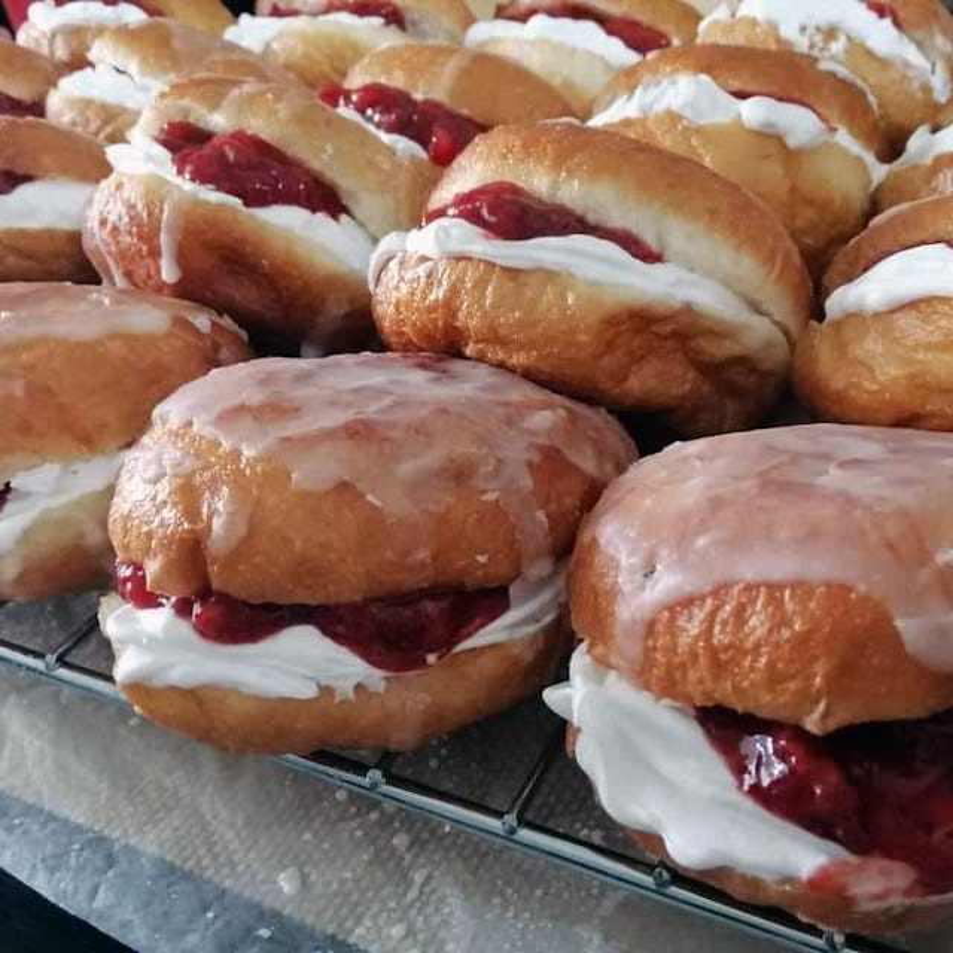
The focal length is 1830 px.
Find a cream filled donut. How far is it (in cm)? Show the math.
Location: (347, 547)
Opposite edges: (106, 623), (633, 453)
Size in the image = √((633 − 106)² + (623 − 453)²) = 554 px
Physical size ≈ 10.0 cm
Depth = focal length × physical size / size in the image = 1830 × 10.0 / 554 = 33.0 cm
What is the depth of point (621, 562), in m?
0.311
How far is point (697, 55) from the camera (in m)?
0.418
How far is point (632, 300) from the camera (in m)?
0.355
